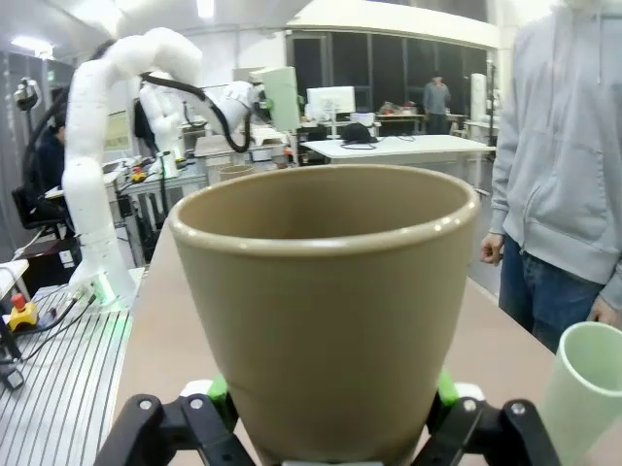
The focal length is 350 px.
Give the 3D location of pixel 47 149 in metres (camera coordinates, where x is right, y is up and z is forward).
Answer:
(-2.058, 0.765, 2.090)

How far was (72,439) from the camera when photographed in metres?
0.446

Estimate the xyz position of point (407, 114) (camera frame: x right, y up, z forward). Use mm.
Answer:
(1763, 2429, 5879)

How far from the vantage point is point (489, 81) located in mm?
5754

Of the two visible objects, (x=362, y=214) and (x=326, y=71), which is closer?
(x=362, y=214)

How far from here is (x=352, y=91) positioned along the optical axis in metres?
4.935

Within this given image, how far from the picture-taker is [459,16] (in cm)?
545.2

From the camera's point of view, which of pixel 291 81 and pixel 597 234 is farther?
pixel 291 81

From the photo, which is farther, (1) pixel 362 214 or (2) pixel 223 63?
(2) pixel 223 63

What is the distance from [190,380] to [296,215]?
0.390 metres

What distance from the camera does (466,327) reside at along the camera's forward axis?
48.6 centimetres

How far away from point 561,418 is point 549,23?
0.741 meters

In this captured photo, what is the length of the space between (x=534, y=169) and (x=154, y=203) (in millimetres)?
2542

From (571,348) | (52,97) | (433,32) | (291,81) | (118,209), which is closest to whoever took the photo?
(571,348)

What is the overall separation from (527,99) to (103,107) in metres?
0.980

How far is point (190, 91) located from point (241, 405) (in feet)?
3.099

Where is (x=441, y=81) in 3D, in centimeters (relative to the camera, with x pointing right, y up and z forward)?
(242.4, 308.4, 565.4)

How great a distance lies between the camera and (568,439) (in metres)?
0.196

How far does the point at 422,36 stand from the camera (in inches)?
221.70

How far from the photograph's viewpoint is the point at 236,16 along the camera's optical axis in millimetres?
4509

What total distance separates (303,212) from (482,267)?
8.469 ft

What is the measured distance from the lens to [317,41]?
5364 millimetres

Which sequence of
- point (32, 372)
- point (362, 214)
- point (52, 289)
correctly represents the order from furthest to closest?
point (52, 289) → point (32, 372) → point (362, 214)
